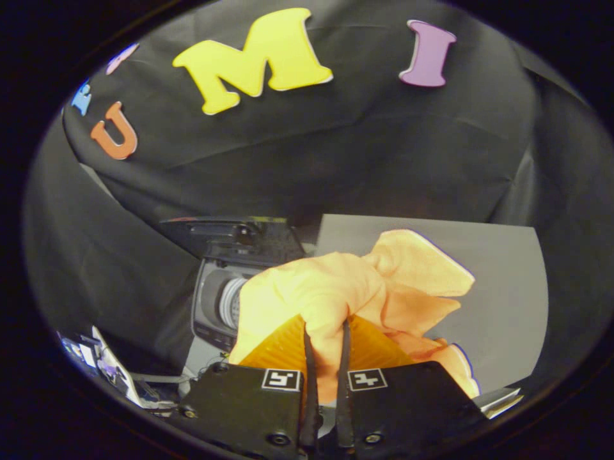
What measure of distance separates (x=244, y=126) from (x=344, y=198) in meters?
0.527

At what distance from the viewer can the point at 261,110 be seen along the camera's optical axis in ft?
1.524

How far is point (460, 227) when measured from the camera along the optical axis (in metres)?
0.229

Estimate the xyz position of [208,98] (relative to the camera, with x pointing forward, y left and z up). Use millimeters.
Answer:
(399, 289, 412)

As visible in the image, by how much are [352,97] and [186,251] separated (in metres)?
1.284

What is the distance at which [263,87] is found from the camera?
0.387m

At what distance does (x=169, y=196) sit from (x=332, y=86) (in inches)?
35.29

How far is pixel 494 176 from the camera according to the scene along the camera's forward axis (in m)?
0.482

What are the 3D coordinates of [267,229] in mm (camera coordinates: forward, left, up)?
(381, 75, 1)

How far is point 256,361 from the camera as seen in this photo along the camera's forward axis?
0.250 ft

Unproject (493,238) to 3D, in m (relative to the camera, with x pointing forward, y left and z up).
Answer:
(0.206, -0.268, -0.013)

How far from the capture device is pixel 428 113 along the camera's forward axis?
422 mm

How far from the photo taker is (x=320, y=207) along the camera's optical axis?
37.11 inches

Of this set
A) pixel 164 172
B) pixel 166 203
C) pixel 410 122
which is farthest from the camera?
pixel 166 203

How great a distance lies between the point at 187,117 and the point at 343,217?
59.0 centimetres

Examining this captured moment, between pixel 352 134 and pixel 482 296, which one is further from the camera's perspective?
pixel 352 134

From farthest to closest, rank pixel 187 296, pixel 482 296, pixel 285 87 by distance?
pixel 187 296
pixel 285 87
pixel 482 296

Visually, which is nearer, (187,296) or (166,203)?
(166,203)

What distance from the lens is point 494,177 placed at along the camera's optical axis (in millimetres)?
489

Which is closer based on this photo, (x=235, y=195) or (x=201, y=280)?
(x=201, y=280)

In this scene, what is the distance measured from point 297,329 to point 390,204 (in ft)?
2.873

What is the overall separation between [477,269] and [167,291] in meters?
1.523

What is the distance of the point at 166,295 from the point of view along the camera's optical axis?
42.47 inches
